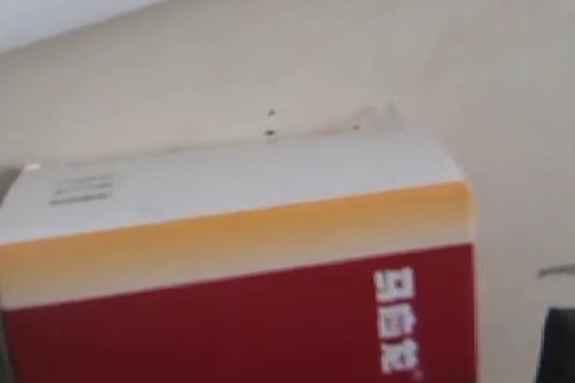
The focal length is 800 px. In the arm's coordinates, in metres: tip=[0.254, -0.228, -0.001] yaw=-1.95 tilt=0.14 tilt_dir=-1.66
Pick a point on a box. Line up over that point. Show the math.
Box: pixel (237, 323)
Spot straight below the gripper: (276, 362)
Offset right in the picture ≈ -0.008 m
Offset up in the picture ≈ 0.016 m
Picture right, in the arm's axes = (cos(yaw), sin(yaw)) = (cos(-1.95), sin(-1.95)) = (-0.370, -0.929)
Picture up, in the arm's axes = (-sin(yaw), cos(yaw)) = (0.929, -0.370)
Move = offset right · picture right + offset up · picture up = -0.008 · (-0.370, -0.929) + 0.016 · (0.929, -0.370) = (0.018, 0.002) m
Goal = tip + move = (0.254, -0.228) + (0.018, 0.002) = (0.272, -0.226) m
Distance to move = √(0.018² + 0.002²) = 0.018 m
Already lined up (within 0.02 m)? 0.018 < 0.02, so yes
